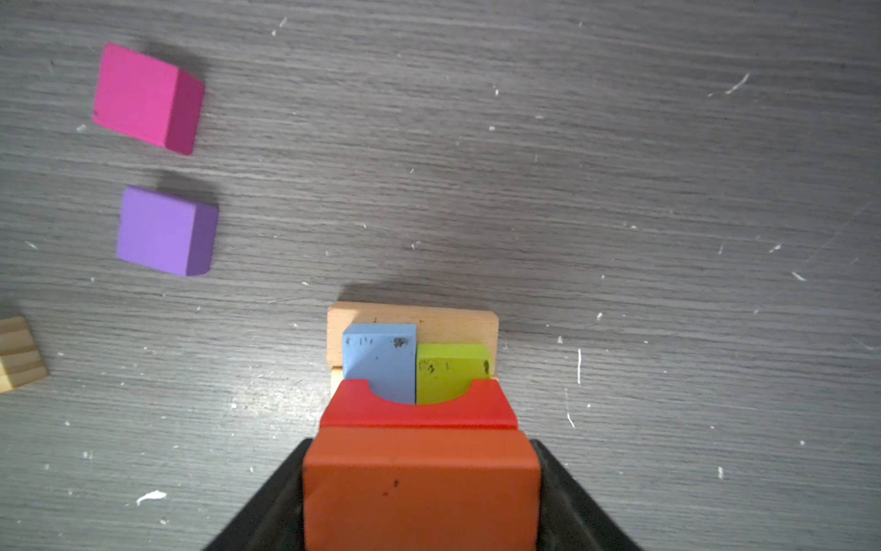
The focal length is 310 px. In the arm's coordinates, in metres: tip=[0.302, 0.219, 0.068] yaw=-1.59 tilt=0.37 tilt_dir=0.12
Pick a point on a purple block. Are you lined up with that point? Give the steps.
Purple block: pixel (166, 226)
Going straight down, the gripper lands at: (419, 453)
Gap right in the image ≈ -0.106 m
Gap up in the image ≈ 0.067 m
Image right, in the arm's axes = (cos(yaw), sin(yaw)) = (cos(-1.59), sin(-1.59)) = (-0.019, -1.000)
Image up, in the arm's axes = (-sin(yaw), cos(yaw)) = (1.000, -0.019)
Move = gap right × image right + gap up × image up = -0.106 × (-0.019, -1.000) + 0.067 × (1.000, -0.019) = (0.069, 0.105) m
New position = tip + move = (0.302, 0.219) + (0.069, 0.105) = (0.371, 0.324) m
Distance to move = √(0.069² + 0.105²) = 0.126 m
Lined up (within 0.02 m)? 0.126 ≥ 0.02, so no
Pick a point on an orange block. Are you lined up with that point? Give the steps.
Orange block: pixel (399, 488)
Going straight down, the gripper lands at: (419, 453)
Gap right in the image ≈ -0.003 m
Gap up in the image ≈ 0.004 m
Image right, in the arm's axes = (cos(yaw), sin(yaw)) = (cos(-1.59), sin(-1.59)) = (-0.019, -1.000)
Image up, in the arm's axes = (-sin(yaw), cos(yaw)) = (1.000, -0.019)
Move = gap right × image right + gap up × image up = -0.003 × (-0.019, -1.000) + 0.004 × (1.000, -0.019) = (0.004, 0.003) m
New position = tip + move = (0.302, 0.219) + (0.004, 0.003) = (0.306, 0.222) m
Distance to move = √(0.004² + 0.003²) = 0.005 m
Lined up (within 0.02 m)? 0.005 < 0.02, so yes
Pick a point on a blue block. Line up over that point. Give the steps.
Blue block: pixel (377, 345)
Going straight down, the gripper lands at: (419, 453)
Gap right in the image ≈ -0.017 m
Gap up in the image ≈ 0.024 m
Image right, in the arm's axes = (cos(yaw), sin(yaw)) = (cos(-1.59), sin(-1.59)) = (-0.019, -1.000)
Image up, in the arm's axes = (-sin(yaw), cos(yaw)) = (1.000, -0.019)
Move = gap right × image right + gap up × image up = -0.017 × (-0.019, -1.000) + 0.024 × (1.000, -0.019) = (0.024, 0.017) m
New position = tip + move = (0.302, 0.219) + (0.024, 0.017) = (0.326, 0.236) m
Distance to move = √(0.024² + 0.017²) = 0.029 m
Lined up before moving (within 0.02 m)? 0.029 ≥ 0.02, so no
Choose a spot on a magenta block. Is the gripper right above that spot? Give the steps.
Magenta block: pixel (148, 96)
Going straight down, the gripper lands at: (419, 453)
Gap right in the image ≈ -0.109 m
Gap up in the image ≈ 0.115 m
Image right, in the arm's axes = (cos(yaw), sin(yaw)) = (cos(-1.59), sin(-1.59)) = (-0.019, -1.000)
Image up, in the arm's axes = (-sin(yaw), cos(yaw)) = (1.000, -0.019)
Move = gap right × image right + gap up × image up = -0.109 × (-0.019, -1.000) + 0.115 × (1.000, -0.019) = (0.117, 0.107) m
New position = tip + move = (0.302, 0.219) + (0.117, 0.107) = (0.419, 0.326) m
Distance to move = √(0.117² + 0.107²) = 0.159 m
Lined up (within 0.02 m)? 0.159 ≥ 0.02, so no
